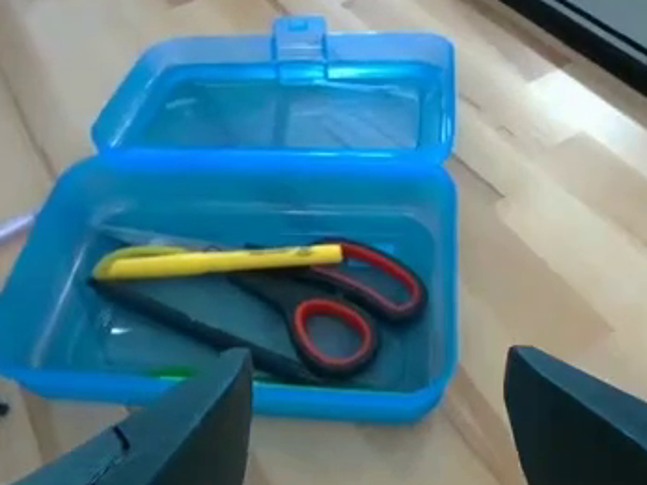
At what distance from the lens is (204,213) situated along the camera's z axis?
35.7 cm

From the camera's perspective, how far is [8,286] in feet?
0.958

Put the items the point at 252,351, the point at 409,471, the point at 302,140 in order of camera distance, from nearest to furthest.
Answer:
the point at 409,471 < the point at 252,351 < the point at 302,140

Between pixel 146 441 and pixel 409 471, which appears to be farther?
pixel 409 471

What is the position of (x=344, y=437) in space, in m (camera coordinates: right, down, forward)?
(0.009, 0.087, 0.268)

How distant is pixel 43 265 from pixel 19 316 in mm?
31

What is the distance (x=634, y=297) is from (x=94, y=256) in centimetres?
28.7

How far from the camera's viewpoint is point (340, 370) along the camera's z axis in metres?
0.277

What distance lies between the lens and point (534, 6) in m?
0.441

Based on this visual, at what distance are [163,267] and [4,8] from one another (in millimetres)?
360

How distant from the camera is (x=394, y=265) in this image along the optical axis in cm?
31.1

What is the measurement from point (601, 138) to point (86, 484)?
14.58 inches

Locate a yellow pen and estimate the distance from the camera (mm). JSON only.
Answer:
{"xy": [220, 263], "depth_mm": 316}

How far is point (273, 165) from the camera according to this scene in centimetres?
34.0

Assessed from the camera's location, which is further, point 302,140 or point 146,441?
point 302,140

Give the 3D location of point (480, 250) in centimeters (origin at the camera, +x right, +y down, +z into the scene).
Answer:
(8.4, 0.5, 32.5)

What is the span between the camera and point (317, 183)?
34.1 cm

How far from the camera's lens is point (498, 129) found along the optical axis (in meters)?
0.380
